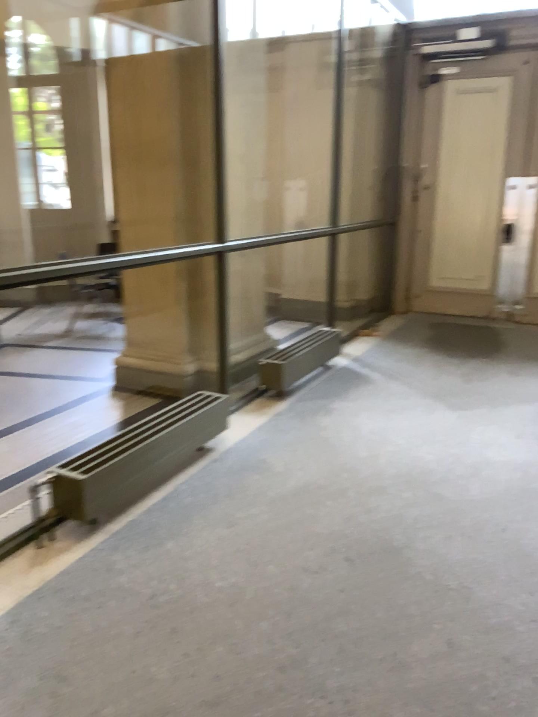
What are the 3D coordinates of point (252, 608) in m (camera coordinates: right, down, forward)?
(-0.07, 0.92, 2.20)

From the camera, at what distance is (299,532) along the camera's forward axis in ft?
8.79

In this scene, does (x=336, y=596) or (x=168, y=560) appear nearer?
(x=336, y=596)

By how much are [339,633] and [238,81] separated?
390 cm

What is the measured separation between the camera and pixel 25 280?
2.45 meters

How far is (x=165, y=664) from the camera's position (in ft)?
6.33

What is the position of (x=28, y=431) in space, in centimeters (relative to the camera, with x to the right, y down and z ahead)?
(-156, 48, 387)

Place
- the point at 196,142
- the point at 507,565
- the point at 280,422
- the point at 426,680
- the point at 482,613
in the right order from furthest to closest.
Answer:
1. the point at 196,142
2. the point at 280,422
3. the point at 507,565
4. the point at 482,613
5. the point at 426,680

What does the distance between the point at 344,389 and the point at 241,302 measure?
1.11m

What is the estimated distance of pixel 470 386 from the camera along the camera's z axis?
15.3 ft

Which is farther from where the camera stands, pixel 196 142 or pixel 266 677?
pixel 196 142

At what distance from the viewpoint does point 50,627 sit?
2090mm

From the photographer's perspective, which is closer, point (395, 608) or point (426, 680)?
point (426, 680)

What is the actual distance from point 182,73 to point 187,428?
2.50 m

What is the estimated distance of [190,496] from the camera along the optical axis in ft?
9.85

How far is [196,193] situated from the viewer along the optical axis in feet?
14.2

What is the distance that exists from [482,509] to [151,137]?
3.19 metres

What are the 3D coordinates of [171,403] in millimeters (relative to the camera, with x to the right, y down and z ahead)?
(-597, 283, 3615)

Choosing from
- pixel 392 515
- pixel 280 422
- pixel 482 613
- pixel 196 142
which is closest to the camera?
pixel 482 613

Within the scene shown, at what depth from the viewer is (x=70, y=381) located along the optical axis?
15.8ft

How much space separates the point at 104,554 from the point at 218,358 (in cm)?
231

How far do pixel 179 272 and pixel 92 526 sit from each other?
7.46 ft

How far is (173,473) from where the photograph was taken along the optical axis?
3.23 m
